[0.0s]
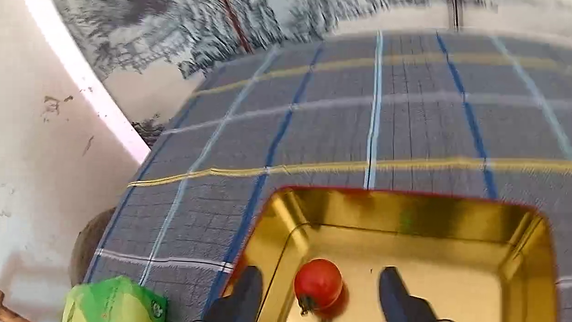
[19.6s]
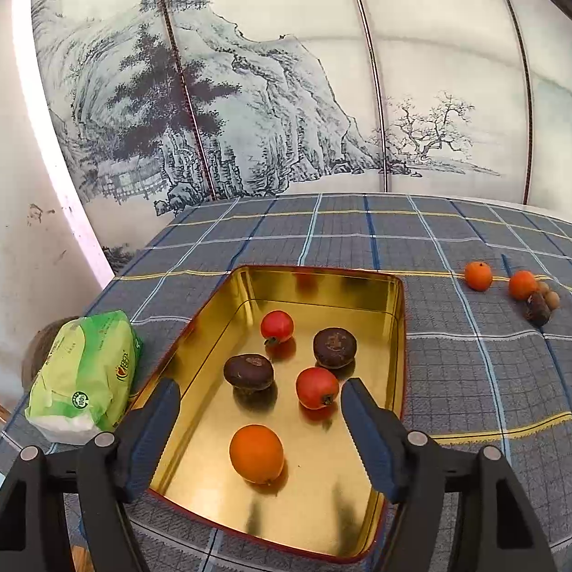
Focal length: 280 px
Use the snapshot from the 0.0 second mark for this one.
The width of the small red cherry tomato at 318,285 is 0.030 m.
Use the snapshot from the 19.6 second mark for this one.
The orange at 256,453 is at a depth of 0.158 m.
